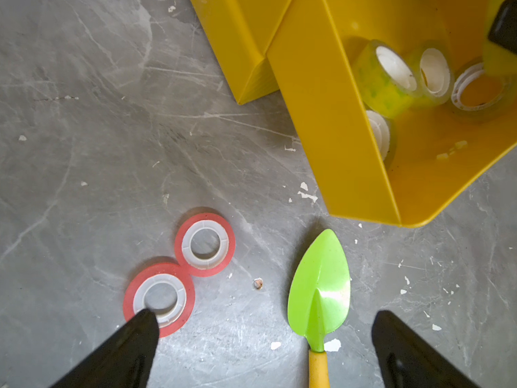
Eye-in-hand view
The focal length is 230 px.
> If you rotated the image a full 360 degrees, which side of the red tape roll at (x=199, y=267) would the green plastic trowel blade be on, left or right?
right
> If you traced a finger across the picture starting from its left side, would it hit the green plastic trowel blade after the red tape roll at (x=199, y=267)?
yes
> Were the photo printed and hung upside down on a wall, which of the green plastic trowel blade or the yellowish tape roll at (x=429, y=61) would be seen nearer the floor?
the yellowish tape roll
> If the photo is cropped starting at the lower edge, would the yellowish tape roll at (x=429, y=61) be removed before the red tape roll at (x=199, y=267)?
no
